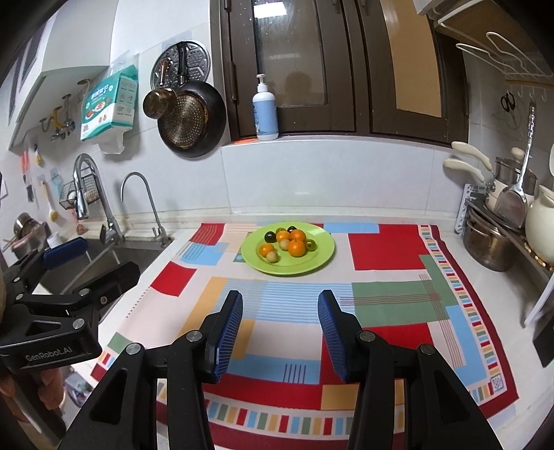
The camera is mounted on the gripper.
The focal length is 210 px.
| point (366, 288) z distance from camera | 38.1 centimeters |
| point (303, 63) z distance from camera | 44.7 centimeters |
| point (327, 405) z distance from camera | 20.4 centimeters |
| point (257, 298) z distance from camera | 38.7 centimeters |
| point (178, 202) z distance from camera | 65.0 centimeters |
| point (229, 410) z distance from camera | 20.4 centimeters |
